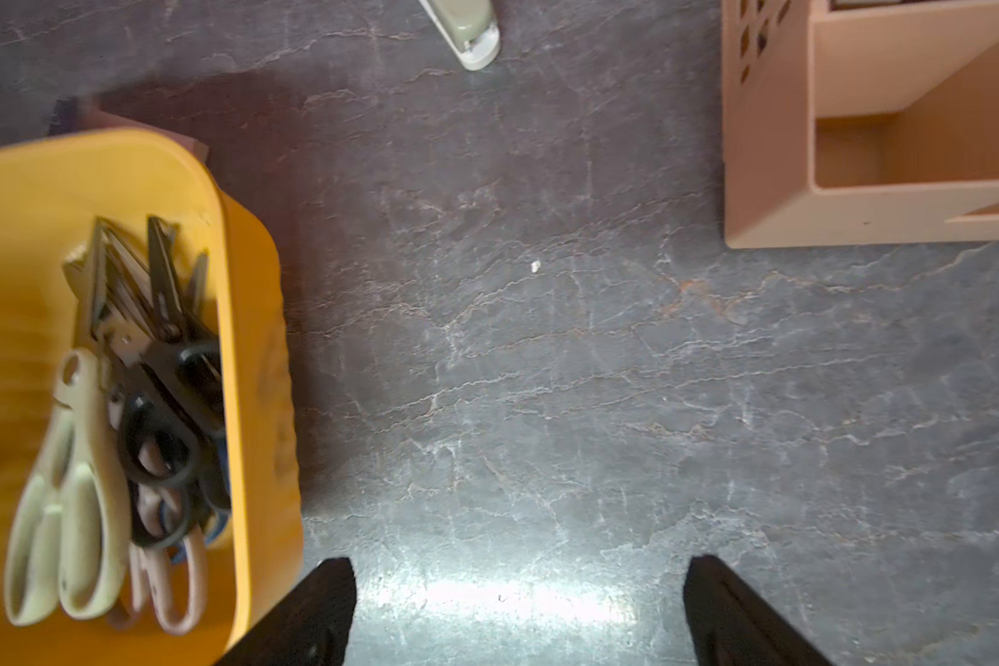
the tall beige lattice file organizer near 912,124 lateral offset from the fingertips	Right by 20 cm.
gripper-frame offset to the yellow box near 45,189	Left by 24 cm, up by 7 cm and forward by 15 cm.
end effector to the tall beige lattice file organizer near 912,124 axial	17 cm.
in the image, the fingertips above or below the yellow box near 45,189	Below.
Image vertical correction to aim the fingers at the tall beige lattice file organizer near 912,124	Up.
